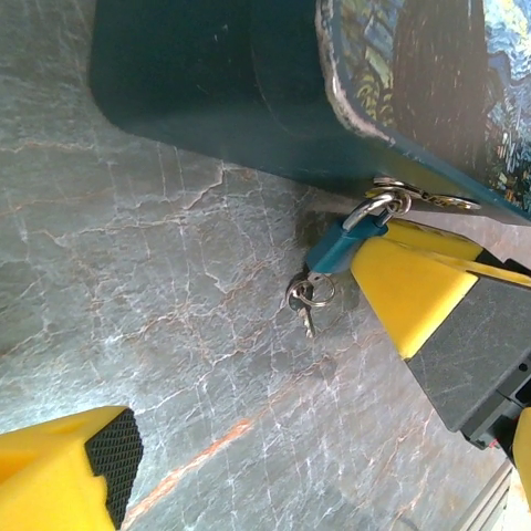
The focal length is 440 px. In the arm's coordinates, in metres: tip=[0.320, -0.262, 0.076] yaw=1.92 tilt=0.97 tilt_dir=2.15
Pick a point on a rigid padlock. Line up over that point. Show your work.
Rigid padlock: at (331, 254)
Spot straight below the gripper: (151, 353)
Gap right in the picture: about 0.066 m
Gap up in the picture: about 0.020 m
Picture right, in the arm's axes = (cos(yaw), sin(yaw)) = (cos(1.92), sin(1.92)) = (-0.342, 0.940)
Picture up, in the arm's axes = (-sin(yaw), cos(yaw)) = (-0.940, -0.342)
Move = gap right * picture right + gap up * picture up = 0.066 * (-0.342, 0.940) + 0.020 * (-0.940, -0.342) = (-0.041, 0.055) m
New position = tip + move = (0.320, -0.262) + (-0.041, 0.055) = (0.279, -0.207) m
Length of the move = sqrt((-0.041)^2 + 0.055^2) = 0.069 m
Lined up before the move (within 0.02 m)? 0.069 >= 0.02, so no
